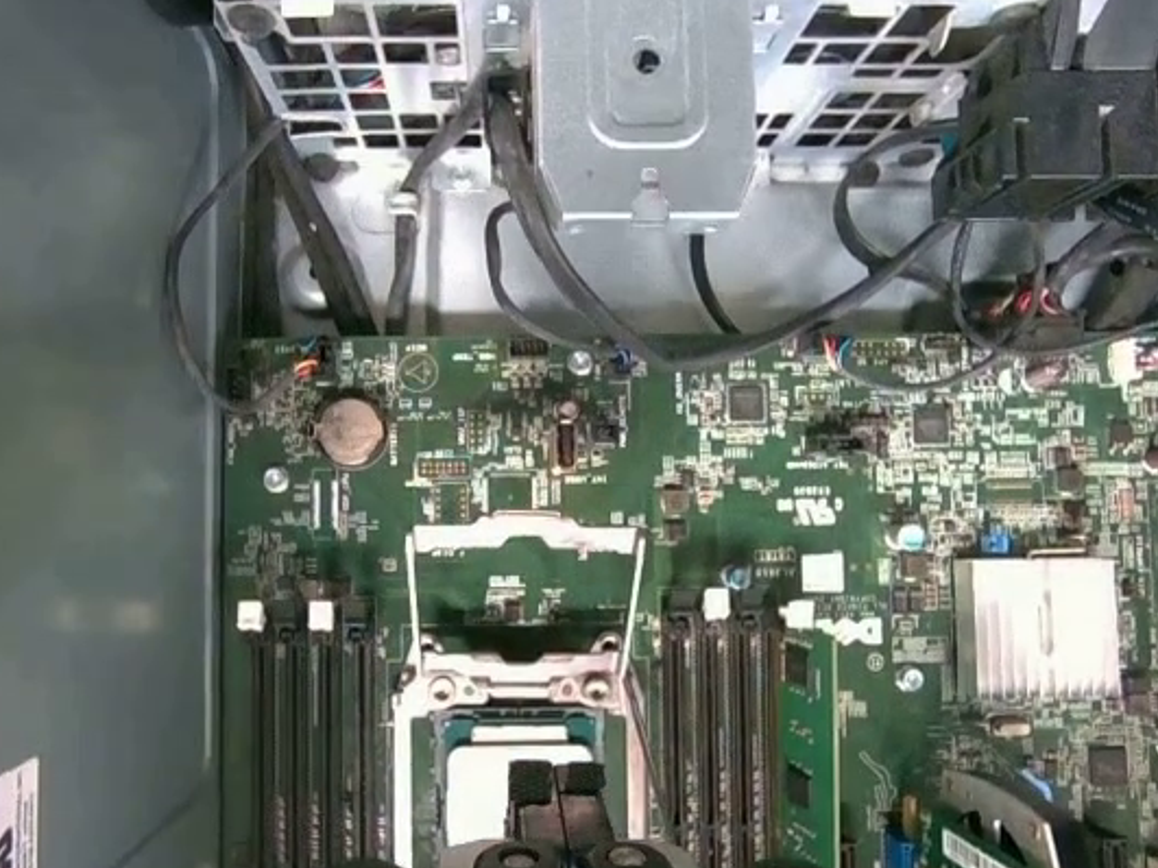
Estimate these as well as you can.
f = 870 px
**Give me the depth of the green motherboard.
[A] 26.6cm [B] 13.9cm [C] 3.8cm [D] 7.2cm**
[A]

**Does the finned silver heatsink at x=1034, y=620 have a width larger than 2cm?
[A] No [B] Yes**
[B]

